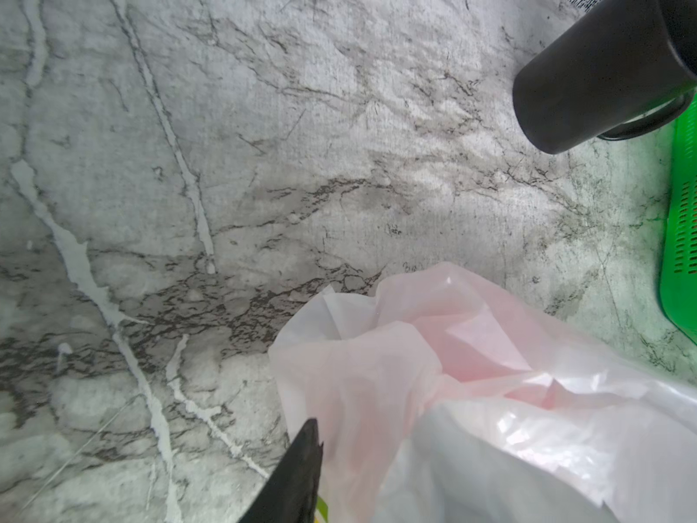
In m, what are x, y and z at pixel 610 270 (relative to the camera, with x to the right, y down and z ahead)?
(0.253, 0.008, 0.262)

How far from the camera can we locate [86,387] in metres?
0.124

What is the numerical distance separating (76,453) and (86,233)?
0.081 metres

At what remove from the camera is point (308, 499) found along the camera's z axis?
0.236ft

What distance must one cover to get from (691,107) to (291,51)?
500 mm

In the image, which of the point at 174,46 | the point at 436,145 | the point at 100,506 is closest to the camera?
the point at 100,506

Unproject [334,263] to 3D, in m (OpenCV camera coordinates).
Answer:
(-0.007, 0.002, 0.167)

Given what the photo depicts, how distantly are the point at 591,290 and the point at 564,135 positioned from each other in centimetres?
13.1

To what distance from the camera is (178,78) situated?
15.0 cm

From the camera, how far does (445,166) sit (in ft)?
0.670

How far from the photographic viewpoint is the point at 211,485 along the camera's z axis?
134mm

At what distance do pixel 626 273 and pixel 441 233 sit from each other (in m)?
0.230

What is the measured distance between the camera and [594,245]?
25.8cm

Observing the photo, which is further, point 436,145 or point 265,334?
point 436,145

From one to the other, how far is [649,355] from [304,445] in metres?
0.373

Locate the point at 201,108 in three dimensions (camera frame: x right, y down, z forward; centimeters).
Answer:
(-7.2, -7.1, 15.2)

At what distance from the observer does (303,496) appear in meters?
0.071

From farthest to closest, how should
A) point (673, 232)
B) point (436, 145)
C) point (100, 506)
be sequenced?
point (673, 232), point (436, 145), point (100, 506)

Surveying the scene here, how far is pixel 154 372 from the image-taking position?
132mm

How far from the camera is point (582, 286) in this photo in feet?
0.801

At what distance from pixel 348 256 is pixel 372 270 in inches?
0.67

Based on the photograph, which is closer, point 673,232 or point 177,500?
point 177,500

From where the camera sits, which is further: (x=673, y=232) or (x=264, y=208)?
(x=673, y=232)
